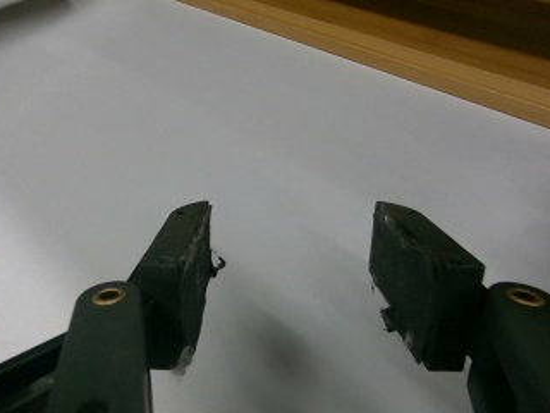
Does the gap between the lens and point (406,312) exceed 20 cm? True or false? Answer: false
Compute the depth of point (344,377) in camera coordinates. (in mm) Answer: 122
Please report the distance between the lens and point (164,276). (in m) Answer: 0.069
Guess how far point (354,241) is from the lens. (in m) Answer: 0.156
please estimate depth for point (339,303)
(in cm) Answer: 13.8
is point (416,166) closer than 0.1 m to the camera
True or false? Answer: false
